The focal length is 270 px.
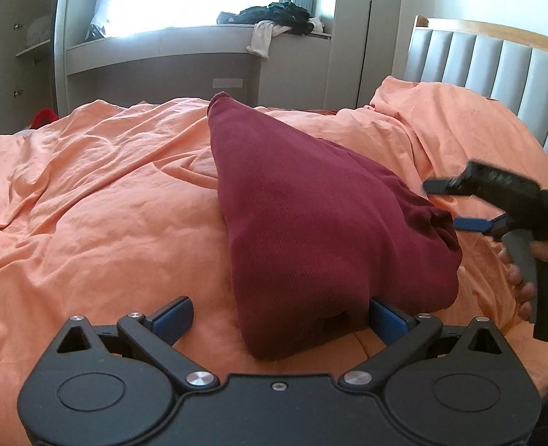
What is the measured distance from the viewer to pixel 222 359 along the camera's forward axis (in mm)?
128

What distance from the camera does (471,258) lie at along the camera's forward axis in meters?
0.29

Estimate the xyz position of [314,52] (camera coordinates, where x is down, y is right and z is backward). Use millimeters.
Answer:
(-1205, 277, -1611)

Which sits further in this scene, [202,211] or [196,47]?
[196,47]

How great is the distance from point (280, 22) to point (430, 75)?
100.7 cm

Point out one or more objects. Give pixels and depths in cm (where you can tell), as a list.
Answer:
- folded dark red garment (312, 233)
- orange bedsheet (108, 218): 20.5 cm
- orange pillow (466, 140): 45.7 cm
- grey padded headboard (492, 68)

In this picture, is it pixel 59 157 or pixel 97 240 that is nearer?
pixel 97 240

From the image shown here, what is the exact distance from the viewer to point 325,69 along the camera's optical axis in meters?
1.70

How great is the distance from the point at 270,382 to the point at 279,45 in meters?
1.93

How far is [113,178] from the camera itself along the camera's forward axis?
321mm

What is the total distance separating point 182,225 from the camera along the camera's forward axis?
0.664 feet

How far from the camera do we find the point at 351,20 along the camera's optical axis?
4.925ft

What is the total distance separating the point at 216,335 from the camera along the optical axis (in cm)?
13.7

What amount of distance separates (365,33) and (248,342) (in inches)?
86.28

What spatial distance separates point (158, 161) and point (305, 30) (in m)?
1.70

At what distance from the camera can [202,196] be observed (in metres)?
0.24

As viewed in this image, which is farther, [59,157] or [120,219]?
[59,157]

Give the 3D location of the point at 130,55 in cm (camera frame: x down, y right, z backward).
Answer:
(-113.3, -95.9, -135.6)
